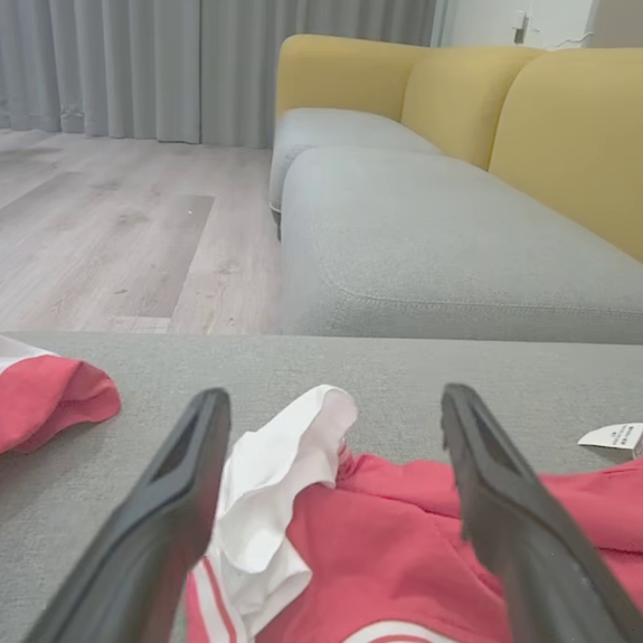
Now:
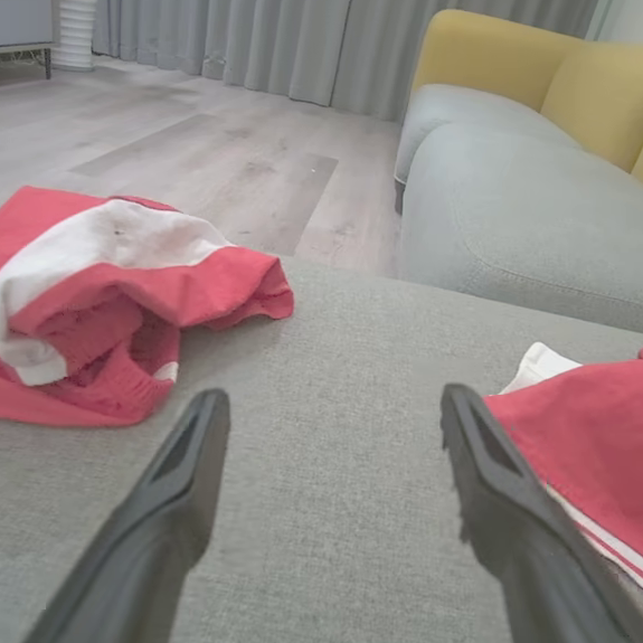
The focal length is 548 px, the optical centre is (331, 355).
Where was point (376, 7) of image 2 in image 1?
[227, 40]
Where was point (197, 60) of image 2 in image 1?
[53, 117]
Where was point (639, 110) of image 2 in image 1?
[484, 108]
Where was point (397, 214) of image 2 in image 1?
[279, 243]
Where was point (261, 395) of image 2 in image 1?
[71, 524]
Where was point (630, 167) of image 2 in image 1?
[486, 164]
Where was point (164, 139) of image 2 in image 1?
[27, 205]
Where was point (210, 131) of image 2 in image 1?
[76, 188]
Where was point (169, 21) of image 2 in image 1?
[16, 82]
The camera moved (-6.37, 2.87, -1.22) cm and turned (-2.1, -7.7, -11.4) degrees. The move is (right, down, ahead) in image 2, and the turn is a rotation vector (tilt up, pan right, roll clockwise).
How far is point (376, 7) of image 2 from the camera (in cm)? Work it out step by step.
Same point in image 1: (227, 40)
Lens distortion: small
With the camera's turn undone = (227, 40) rotated by (2.1, 7.7, 11.4) degrees = (367, 8)
Shift in x = 367 - 376 = -9 px, too small to triangulate
Depth by eye: about 336.9 cm
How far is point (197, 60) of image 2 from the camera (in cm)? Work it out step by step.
Same point in image 1: (53, 117)
Lens distortion: small
With the camera's turn undone = (53, 117) rotated by (2.1, 7.7, 11.4) degrees = (187, 64)
Shift in x = 187 - 197 = -10 px
Pixels from centre = 187 - 331 = -144 px
Depth = (focal length * move right - pixels from centre * move ahead) / shift = (548 * (-6.37) - (-144) * (-1.22)) / (-10) = (-3490.76 - 175.68) / (-10) = -3666.44 / (-10) = 366.6 cm
